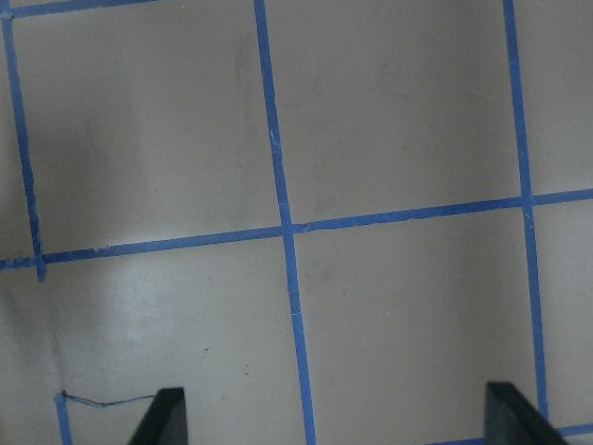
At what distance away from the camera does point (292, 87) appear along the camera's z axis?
1.557ft

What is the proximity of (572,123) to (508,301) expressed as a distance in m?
0.185

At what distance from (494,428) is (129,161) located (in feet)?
1.382

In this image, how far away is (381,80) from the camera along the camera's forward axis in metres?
0.474

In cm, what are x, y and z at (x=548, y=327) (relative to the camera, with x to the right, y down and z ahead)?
(25.2, 10.5, 49.2)

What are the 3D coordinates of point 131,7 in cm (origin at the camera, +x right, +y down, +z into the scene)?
(-15.8, -20.6, 46.8)

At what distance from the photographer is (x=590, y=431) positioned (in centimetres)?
50.0

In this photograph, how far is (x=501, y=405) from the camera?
133 millimetres

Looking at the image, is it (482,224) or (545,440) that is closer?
(545,440)

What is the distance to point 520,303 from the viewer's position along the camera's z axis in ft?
1.609

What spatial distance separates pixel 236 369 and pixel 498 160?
0.332 m

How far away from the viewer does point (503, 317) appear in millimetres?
491

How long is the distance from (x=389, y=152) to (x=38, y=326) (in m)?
0.388

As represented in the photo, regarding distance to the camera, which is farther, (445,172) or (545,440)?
(445,172)

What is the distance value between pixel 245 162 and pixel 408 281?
0.199 metres

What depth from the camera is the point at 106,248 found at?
19.11 inches

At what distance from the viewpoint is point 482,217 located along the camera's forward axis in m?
0.484

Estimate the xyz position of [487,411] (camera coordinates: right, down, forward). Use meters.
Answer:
(0.056, 0.055, 0.143)

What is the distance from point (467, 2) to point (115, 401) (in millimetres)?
523

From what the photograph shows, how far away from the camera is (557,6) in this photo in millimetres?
470
